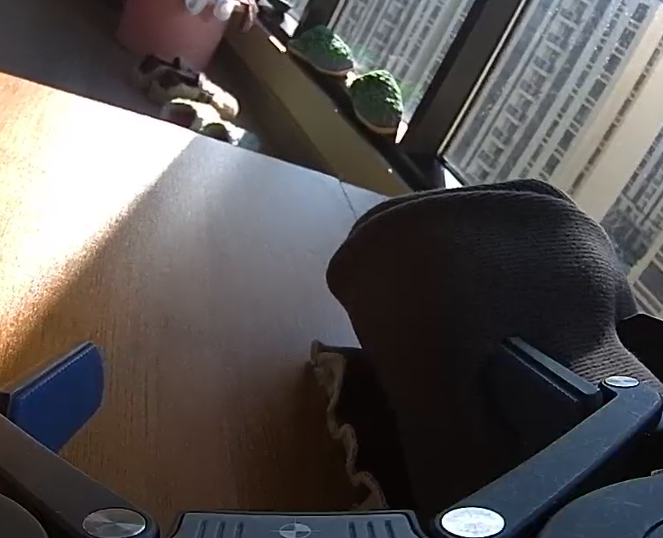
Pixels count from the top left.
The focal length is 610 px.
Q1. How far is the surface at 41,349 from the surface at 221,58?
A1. approx. 194.4 cm

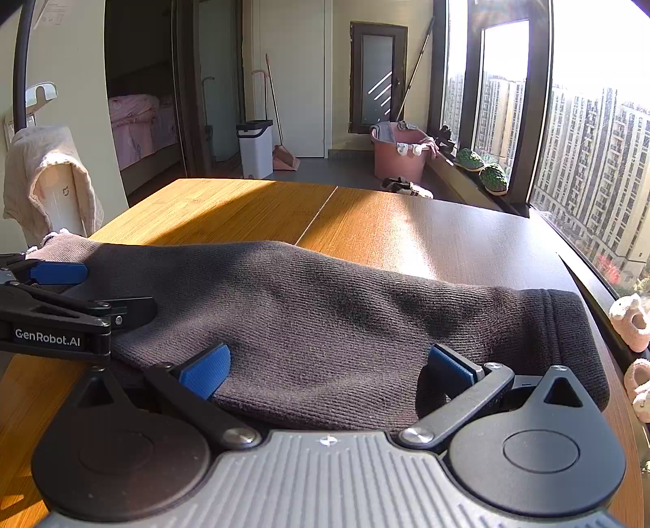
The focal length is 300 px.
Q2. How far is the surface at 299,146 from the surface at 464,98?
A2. approx. 137.7 cm

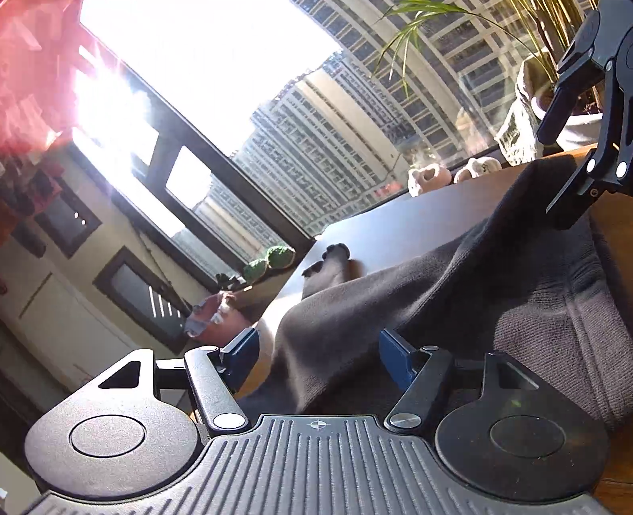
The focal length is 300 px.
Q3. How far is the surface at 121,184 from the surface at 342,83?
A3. approx. 223.2 cm

